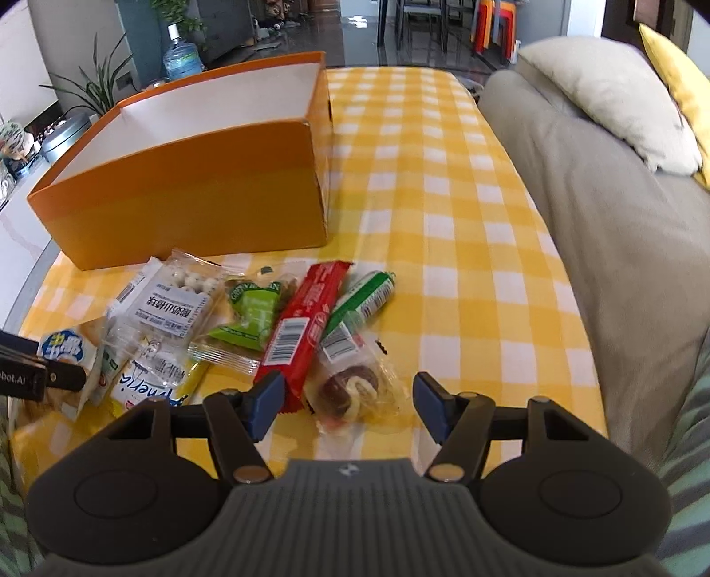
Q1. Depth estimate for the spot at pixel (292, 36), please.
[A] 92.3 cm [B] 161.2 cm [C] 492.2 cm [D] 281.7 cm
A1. D

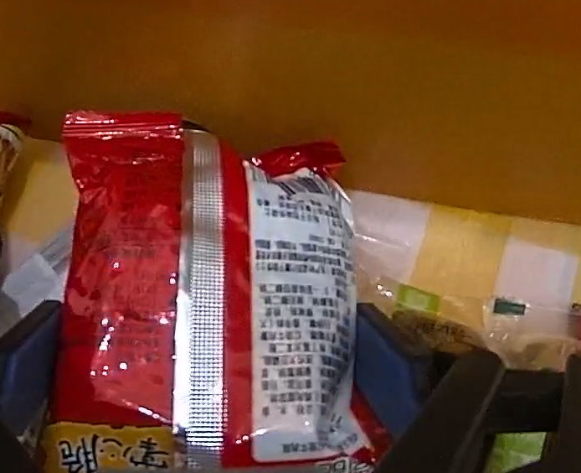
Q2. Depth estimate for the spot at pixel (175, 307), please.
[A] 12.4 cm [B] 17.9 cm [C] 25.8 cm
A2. A

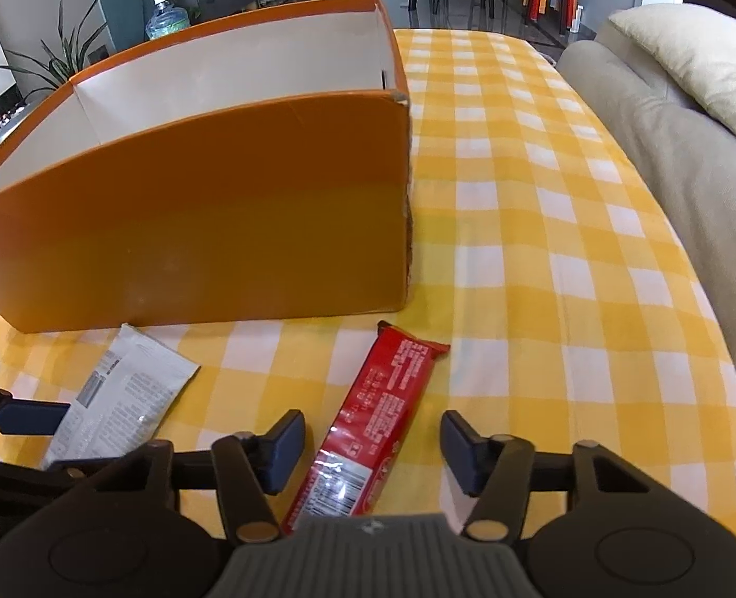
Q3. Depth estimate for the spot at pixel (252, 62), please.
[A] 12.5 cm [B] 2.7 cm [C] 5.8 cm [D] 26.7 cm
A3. D

